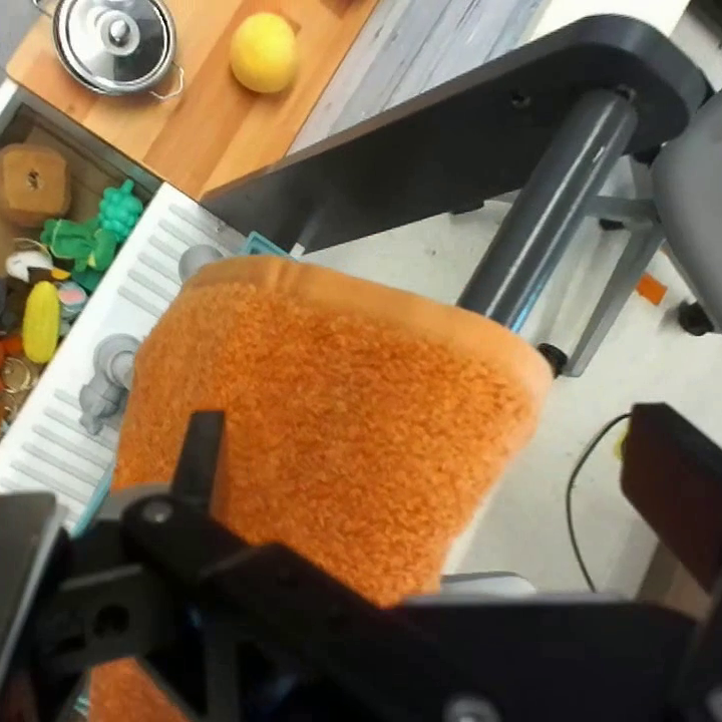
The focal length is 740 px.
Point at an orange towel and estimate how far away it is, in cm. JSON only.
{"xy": [376, 389], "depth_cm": 21.5}
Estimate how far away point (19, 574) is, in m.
0.093
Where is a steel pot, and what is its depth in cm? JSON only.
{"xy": [113, 33], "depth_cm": 61.5}
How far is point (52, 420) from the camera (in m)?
0.646
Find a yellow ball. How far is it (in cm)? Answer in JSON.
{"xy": [265, 48], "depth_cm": 64.0}
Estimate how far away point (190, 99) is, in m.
0.665
